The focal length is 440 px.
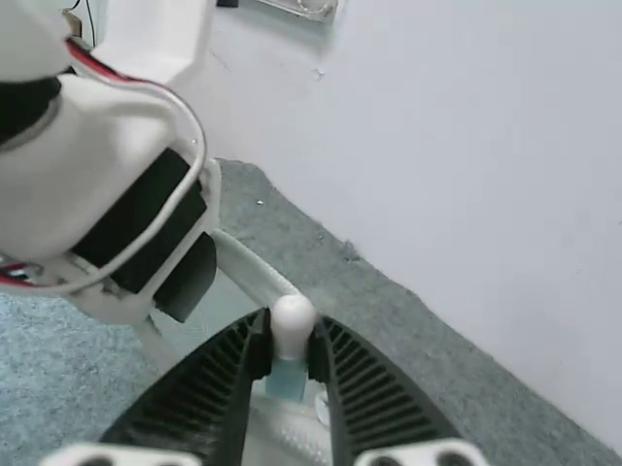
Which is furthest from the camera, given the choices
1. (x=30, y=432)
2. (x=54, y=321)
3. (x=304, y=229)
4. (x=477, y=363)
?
(x=304, y=229)

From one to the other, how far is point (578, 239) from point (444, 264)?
128 millimetres

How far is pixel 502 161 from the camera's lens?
402 mm

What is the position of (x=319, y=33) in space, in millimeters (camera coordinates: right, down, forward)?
(-1, -238, 521)

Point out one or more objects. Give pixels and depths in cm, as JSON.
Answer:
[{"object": "white-capped stick", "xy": [290, 321], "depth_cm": 11.9}]

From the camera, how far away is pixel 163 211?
0.112 metres

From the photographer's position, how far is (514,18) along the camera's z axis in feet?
1.215

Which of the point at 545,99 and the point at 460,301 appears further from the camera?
the point at 460,301

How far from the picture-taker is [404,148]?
47.1cm

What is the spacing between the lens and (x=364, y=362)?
0.103 m

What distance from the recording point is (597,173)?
0.352 m

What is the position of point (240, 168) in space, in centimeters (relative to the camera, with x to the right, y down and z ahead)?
(-10.8, -8.8, 59.2)

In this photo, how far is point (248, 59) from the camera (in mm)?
621

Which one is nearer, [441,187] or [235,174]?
[441,187]

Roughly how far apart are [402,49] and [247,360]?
42.0 centimetres

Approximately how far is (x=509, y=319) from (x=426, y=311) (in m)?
0.078

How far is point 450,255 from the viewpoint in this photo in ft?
1.492

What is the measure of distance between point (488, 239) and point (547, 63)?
0.160 meters
